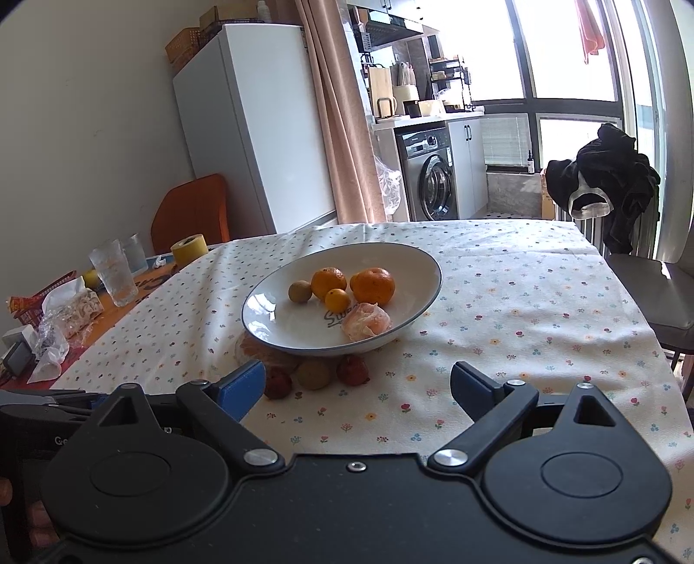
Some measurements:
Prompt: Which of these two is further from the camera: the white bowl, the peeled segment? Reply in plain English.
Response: When the white bowl and the peeled segment are compared by camera distance, the farther is the white bowl.

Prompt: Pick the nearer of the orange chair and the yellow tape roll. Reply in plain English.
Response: Comparing the orange chair with the yellow tape roll, the nearer to the camera is the yellow tape roll.

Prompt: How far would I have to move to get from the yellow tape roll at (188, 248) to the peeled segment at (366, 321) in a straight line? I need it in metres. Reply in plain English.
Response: A string stretched from the yellow tape roll to the peeled segment would measure 0.520 metres.

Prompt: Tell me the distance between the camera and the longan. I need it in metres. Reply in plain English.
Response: The estimated depth of the longan from the camera is 0.250 metres.

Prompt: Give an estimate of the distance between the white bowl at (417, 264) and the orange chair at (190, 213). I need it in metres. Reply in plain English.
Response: The distance from the white bowl to the orange chair is 1.165 metres.

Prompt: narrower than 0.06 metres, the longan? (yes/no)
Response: yes

